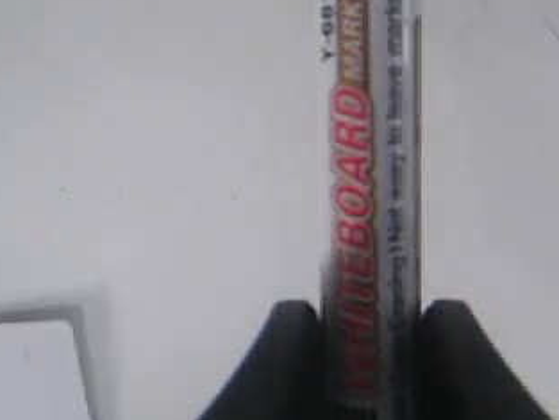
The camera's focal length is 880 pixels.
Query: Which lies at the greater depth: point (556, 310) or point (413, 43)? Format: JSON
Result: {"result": "point (556, 310)"}
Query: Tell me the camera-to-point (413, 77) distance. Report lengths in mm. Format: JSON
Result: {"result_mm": 104}
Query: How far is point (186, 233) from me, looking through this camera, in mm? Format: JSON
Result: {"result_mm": 200}
